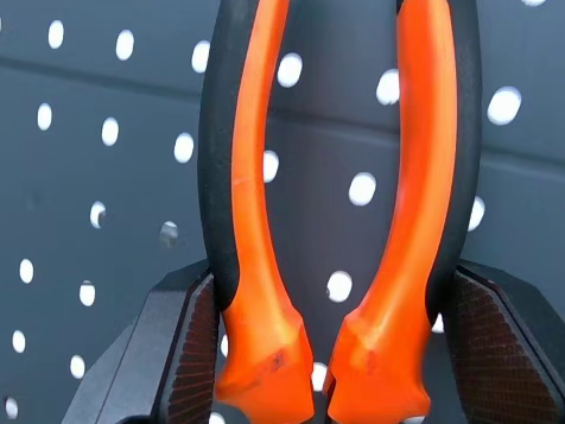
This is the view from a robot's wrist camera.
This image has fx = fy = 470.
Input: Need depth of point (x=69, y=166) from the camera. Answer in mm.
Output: approx. 136 mm
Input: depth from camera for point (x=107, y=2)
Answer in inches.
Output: approx. 5 in
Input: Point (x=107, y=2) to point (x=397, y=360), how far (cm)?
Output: approx. 12 cm
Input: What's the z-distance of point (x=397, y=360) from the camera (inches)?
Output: approx. 3 in
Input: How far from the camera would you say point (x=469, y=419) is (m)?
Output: approx. 0.08 m
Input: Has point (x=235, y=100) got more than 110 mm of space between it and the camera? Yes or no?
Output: no
